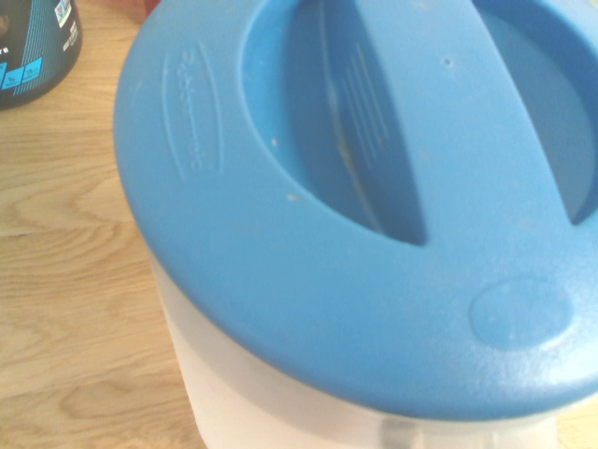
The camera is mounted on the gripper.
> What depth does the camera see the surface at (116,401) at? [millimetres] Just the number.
284
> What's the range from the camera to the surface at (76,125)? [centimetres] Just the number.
36.7
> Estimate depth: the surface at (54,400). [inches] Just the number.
11.1
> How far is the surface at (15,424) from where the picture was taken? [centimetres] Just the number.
27.3
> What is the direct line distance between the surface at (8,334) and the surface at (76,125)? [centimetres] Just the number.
14.0
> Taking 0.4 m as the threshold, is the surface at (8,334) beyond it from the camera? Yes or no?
No.
